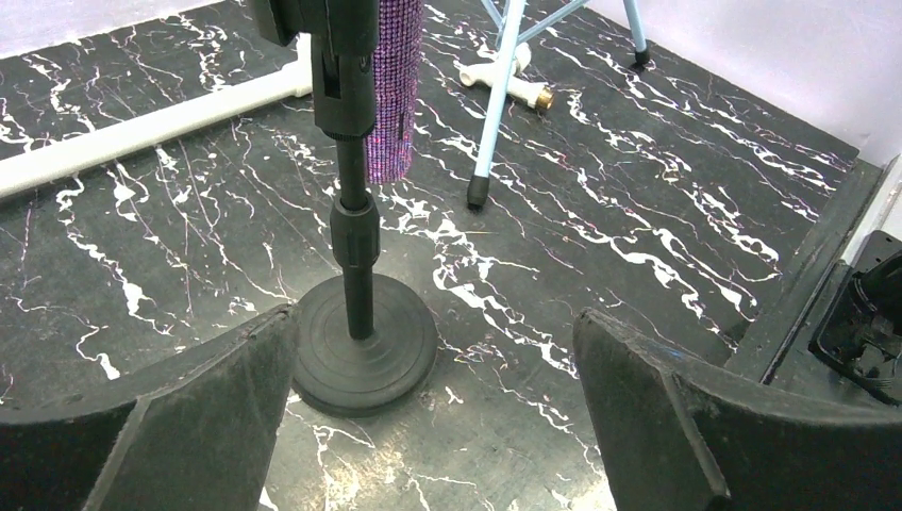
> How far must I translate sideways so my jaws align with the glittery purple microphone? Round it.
2 centimeters left
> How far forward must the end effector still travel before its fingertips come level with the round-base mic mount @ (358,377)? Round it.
6 centimeters
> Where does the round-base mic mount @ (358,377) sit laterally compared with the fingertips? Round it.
5 centimeters left
